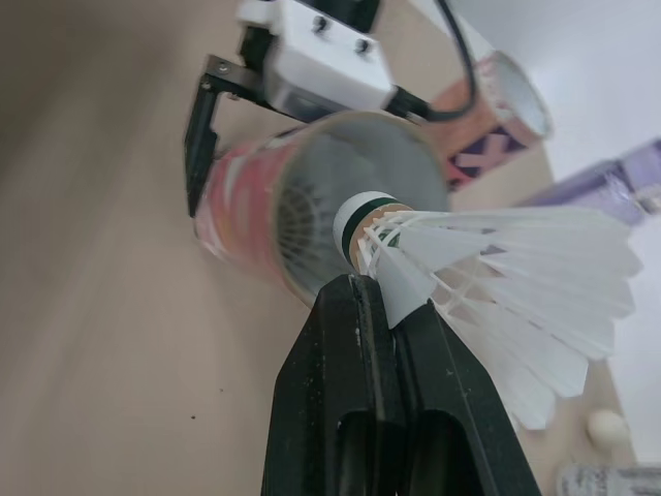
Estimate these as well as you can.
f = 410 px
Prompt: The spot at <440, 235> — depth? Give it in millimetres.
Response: approximately 87 mm

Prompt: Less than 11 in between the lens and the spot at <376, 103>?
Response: yep

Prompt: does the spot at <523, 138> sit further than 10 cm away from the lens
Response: yep

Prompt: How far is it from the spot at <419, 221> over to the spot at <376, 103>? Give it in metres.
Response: approximately 0.070 m

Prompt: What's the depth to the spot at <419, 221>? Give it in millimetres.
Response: approximately 94 mm

